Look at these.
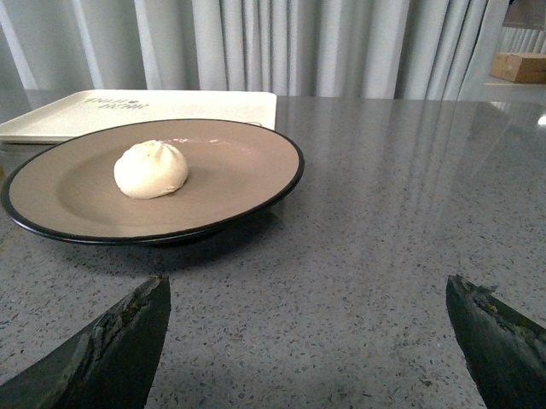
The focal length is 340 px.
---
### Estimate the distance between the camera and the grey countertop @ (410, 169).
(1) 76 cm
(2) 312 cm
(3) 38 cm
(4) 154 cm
3

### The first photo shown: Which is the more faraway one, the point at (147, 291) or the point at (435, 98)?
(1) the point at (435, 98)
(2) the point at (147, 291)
1

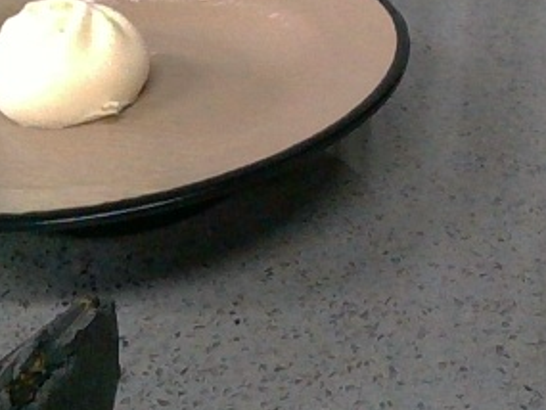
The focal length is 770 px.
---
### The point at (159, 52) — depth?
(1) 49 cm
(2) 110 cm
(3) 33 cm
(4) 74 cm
3

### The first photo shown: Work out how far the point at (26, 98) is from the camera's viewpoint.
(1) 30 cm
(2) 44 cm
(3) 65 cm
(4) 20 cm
3

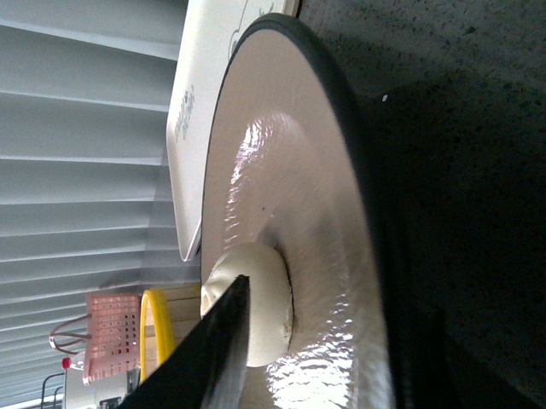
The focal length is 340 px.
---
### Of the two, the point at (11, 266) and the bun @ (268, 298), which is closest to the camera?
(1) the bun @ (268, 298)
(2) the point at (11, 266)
1

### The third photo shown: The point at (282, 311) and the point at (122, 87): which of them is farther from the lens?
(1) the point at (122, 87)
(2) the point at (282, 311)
1

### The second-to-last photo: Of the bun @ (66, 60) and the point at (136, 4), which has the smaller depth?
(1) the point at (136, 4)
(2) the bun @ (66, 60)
2

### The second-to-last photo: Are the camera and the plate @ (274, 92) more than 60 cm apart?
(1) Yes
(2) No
2

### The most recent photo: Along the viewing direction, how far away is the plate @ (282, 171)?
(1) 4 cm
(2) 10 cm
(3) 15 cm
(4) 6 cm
3

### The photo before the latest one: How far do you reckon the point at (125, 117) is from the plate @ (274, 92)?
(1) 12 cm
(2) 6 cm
2

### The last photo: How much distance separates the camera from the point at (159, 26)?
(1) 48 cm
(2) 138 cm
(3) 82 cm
1

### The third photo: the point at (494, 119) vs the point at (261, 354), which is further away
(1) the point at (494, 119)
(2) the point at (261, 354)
2

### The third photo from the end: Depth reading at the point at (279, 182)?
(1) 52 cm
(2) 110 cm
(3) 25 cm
3

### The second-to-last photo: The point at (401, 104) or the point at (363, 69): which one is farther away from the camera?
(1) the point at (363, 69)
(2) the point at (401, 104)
2

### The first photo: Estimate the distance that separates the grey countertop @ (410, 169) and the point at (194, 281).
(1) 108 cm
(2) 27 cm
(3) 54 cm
2

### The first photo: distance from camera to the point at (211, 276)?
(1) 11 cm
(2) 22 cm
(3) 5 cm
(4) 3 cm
2

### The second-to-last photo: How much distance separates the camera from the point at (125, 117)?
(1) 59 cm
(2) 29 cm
2

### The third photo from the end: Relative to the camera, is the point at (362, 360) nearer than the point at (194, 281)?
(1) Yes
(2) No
1

